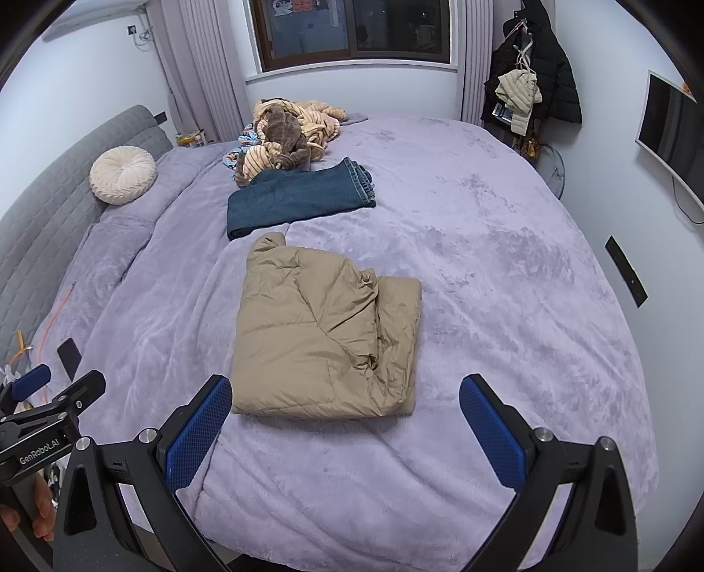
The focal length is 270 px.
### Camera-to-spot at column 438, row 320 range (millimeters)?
About 483 mm from the camera.

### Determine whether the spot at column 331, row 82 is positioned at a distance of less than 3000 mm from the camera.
yes

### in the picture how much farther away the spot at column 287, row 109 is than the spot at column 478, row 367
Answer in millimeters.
Looks like 466 mm.

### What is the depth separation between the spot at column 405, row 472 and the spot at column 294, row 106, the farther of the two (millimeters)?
Estimated 572 mm.

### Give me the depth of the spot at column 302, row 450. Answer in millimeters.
Approximately 369 mm.

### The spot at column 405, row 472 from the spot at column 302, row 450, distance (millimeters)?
roughly 159 mm

